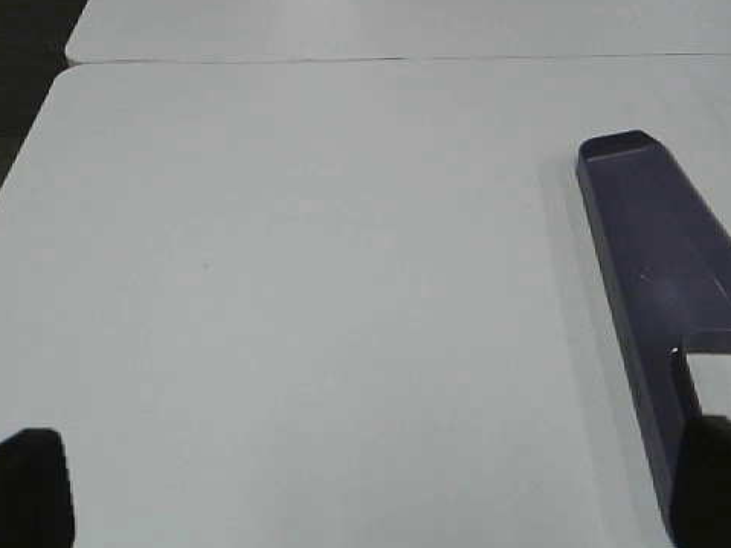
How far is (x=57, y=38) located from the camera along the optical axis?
6.707 feet

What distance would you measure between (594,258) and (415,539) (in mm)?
228

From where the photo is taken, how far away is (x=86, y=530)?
1.213ft

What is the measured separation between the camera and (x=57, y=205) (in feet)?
1.73

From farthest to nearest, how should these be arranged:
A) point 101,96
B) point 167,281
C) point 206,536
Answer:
point 101,96 > point 167,281 > point 206,536

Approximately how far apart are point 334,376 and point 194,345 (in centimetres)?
8.6

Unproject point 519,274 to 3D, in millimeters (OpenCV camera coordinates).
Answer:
(100, 0, 485)

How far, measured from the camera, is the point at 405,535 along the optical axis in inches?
14.50

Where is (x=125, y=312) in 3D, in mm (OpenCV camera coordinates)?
(-146, 23, 463)

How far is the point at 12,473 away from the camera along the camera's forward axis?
0.10 meters

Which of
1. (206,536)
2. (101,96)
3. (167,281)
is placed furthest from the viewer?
(101,96)

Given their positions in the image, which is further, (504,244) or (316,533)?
(504,244)

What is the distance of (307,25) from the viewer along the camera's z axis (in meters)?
0.69

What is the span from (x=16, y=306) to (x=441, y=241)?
27.2 cm

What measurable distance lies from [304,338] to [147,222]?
0.493 feet

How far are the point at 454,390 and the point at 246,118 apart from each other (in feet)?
0.96

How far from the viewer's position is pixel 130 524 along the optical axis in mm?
372

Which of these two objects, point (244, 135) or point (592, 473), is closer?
point (592, 473)

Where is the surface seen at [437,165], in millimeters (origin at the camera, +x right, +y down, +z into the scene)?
(53, -81, 559)

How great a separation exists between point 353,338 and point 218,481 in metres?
0.12

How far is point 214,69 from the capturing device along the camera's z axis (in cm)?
64.4

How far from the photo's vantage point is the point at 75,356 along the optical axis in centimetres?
44.0
